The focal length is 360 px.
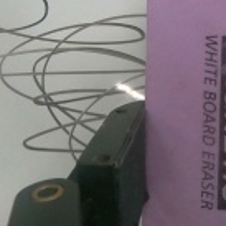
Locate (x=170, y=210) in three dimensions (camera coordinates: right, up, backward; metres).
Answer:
(0.015, -0.026, -0.094)

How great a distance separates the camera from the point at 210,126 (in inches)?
3.61

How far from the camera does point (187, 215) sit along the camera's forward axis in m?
0.094

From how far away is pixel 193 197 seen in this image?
0.093 metres

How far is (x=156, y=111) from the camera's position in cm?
9.5

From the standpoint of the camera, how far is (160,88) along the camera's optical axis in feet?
0.308

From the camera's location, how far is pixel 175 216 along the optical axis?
3.71 inches

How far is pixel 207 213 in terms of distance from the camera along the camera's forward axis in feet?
0.304

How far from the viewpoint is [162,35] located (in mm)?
93

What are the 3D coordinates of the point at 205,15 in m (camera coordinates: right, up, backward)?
(0.023, 0.025, -0.089)

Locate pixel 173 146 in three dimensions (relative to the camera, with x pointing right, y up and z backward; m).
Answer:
(0.016, -0.009, -0.094)

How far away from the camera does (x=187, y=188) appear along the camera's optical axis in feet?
0.308
